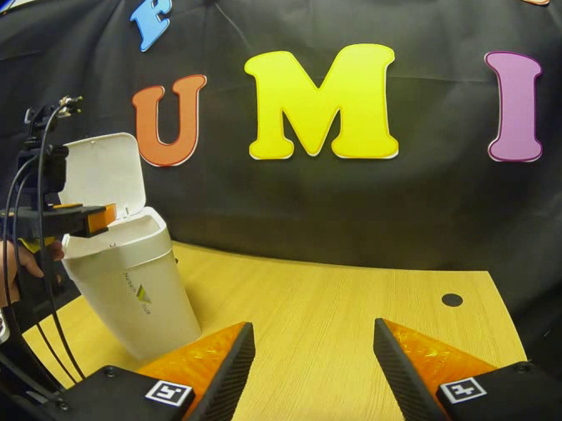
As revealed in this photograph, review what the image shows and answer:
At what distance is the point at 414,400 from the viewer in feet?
0.223

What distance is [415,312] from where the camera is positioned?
0.498 m

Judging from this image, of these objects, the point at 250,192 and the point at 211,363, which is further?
the point at 250,192

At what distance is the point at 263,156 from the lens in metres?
0.652

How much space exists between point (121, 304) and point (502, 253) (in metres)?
0.856

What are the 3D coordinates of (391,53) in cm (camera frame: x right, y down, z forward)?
(22.9, -39.4, 45.3)

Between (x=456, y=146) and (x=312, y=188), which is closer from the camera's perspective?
(x=456, y=146)

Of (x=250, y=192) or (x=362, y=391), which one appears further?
(x=250, y=192)

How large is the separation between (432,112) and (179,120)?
665mm

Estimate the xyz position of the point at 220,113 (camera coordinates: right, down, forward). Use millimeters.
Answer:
(-165, -288, 653)

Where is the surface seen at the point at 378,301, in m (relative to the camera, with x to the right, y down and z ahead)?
(0.221, 0.242, 0.555)

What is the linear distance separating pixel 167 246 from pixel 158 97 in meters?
0.598

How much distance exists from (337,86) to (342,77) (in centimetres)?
2.8

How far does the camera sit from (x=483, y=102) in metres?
0.405

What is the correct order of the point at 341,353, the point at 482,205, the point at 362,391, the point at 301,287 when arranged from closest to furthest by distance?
the point at 362,391, the point at 341,353, the point at 482,205, the point at 301,287

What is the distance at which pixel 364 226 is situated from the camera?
2.066 feet

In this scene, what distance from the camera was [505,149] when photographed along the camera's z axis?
0.417 meters

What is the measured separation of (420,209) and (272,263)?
0.444 metres

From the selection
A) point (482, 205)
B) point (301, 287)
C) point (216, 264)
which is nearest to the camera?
point (482, 205)

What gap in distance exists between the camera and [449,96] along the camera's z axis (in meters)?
0.434

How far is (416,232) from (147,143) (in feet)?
2.811

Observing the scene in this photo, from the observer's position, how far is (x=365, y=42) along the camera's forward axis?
46.8 cm

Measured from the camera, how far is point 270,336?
486 millimetres
